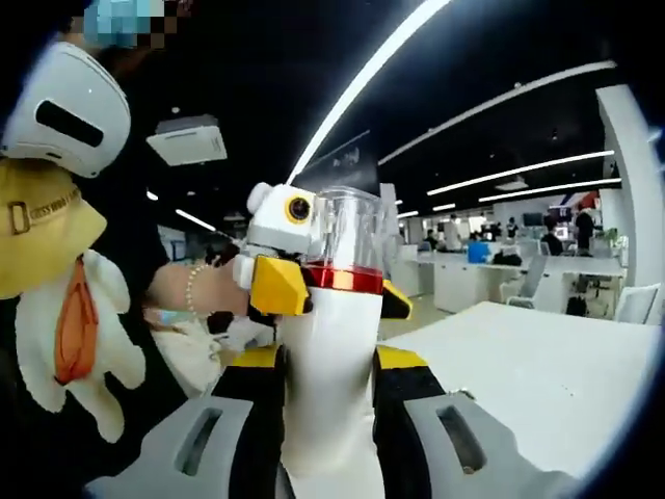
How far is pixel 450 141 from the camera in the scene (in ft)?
9.556

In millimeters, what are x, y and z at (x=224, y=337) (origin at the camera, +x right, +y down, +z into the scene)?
(-724, 601, 1330)

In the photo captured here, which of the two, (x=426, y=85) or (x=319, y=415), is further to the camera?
(x=426, y=85)

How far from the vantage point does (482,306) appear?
0.968 m

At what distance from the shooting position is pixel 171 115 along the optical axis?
1.780m

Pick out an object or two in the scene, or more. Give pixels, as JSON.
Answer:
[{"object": "table", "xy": [540, 364]}]

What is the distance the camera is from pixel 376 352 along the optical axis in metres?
0.099

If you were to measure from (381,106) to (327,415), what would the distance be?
9.811 ft

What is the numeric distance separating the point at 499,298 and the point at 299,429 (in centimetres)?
300.7

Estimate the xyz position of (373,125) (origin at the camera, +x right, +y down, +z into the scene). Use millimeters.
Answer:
(630, -1778, 2711)

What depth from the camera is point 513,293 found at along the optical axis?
1650 millimetres

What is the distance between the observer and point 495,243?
2.417m

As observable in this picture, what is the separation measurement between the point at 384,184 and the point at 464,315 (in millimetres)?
4598

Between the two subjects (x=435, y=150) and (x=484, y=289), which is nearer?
(x=484, y=289)

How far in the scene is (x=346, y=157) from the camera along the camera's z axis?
781 mm

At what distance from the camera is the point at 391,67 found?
62.58 inches

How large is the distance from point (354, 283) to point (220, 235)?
5580mm

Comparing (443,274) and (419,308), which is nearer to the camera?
(443,274)
